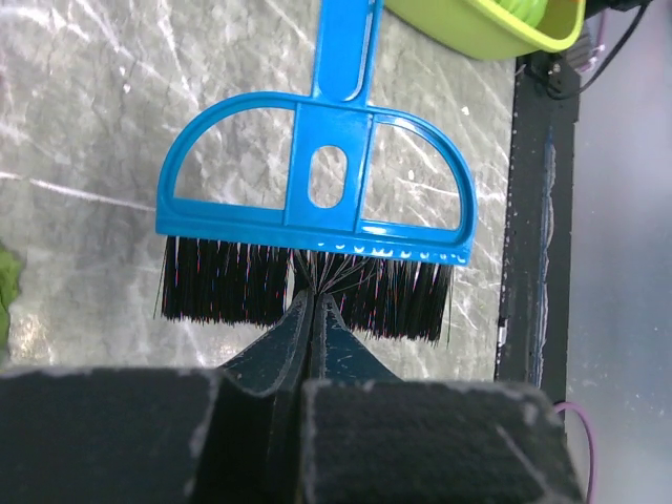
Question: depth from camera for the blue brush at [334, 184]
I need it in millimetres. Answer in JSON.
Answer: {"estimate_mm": 318}

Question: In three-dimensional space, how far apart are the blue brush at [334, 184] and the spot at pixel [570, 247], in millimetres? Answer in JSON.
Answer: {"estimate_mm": 330}

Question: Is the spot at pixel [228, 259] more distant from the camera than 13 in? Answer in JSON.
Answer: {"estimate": false}

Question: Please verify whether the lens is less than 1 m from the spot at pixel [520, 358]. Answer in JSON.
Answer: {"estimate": true}

